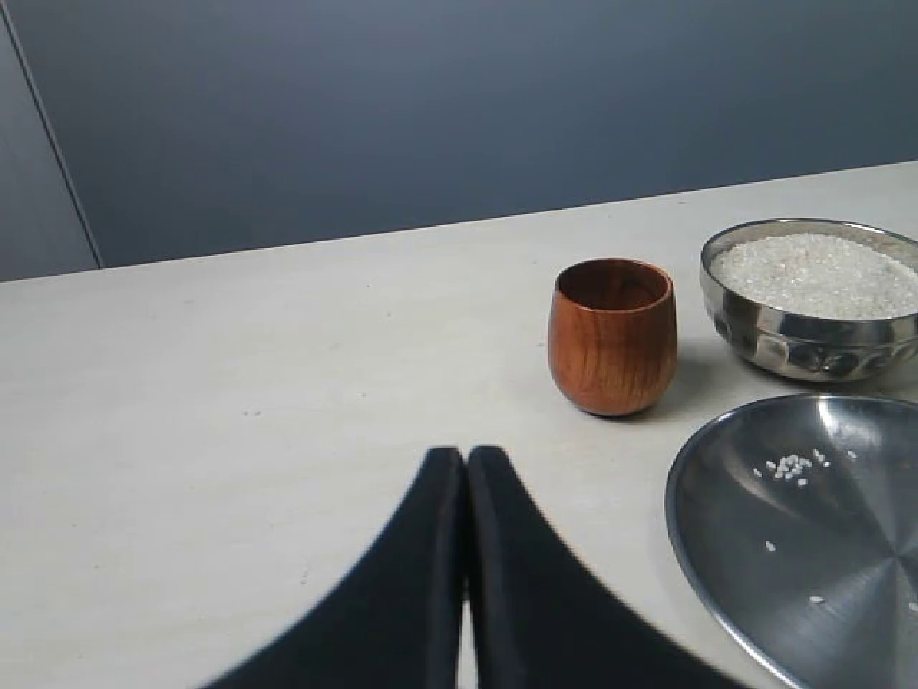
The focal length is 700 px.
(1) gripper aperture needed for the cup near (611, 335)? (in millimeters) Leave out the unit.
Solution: 70
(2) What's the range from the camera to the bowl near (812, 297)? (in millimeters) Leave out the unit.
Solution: 407
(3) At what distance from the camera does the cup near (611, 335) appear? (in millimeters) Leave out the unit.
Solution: 378
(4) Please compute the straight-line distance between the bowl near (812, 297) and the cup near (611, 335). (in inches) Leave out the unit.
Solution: 4.9
